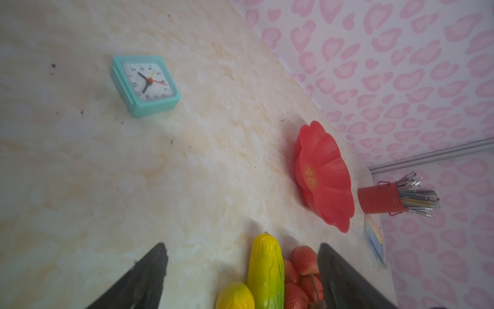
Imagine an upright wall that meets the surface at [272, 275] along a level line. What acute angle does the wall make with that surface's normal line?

About 12 degrees.

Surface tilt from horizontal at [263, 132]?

About 0 degrees.

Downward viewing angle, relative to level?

About 44 degrees.

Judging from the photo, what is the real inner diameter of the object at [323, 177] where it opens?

About 23.0 cm.

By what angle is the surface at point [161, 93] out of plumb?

About 88 degrees.

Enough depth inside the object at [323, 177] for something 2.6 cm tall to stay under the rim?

Yep.

